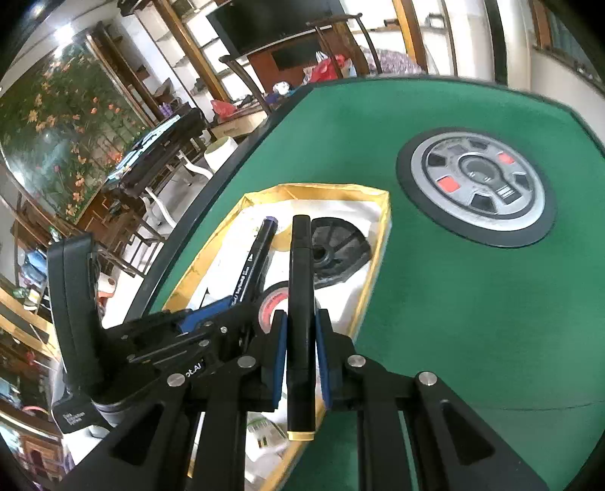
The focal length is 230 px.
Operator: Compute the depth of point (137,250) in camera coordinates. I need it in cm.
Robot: 173.5 cm
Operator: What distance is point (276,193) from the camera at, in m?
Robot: 0.252 m
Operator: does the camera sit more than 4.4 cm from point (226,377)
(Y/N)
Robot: Y
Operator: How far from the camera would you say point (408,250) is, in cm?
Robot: 19.7 cm
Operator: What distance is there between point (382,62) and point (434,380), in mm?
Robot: 1892 mm
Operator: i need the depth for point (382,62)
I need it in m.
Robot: 1.178 m
